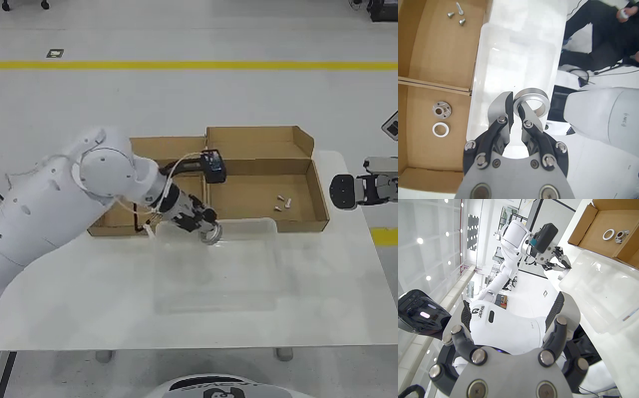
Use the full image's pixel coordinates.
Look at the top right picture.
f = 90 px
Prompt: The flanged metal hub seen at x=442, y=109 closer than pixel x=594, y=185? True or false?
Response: True

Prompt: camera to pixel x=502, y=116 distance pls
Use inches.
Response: 3.4 in

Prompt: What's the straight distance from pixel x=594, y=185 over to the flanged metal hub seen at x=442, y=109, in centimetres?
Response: 291.7 cm

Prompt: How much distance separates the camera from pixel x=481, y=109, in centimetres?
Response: 30.8 cm

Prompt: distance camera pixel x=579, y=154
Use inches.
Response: 53.9 in

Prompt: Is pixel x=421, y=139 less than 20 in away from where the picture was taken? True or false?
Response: True

